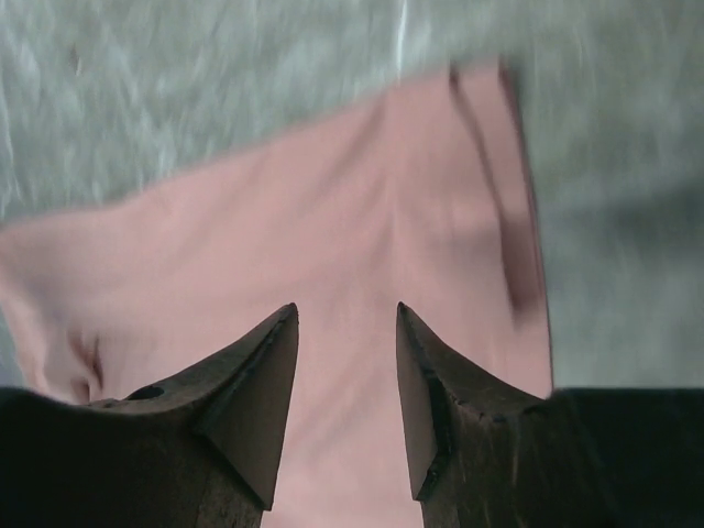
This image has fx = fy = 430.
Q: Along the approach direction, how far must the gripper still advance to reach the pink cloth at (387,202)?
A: 2.7 in
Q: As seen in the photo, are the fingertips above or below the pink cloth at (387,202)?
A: below
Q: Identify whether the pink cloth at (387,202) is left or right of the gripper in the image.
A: right
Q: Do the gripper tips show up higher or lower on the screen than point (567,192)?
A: lower
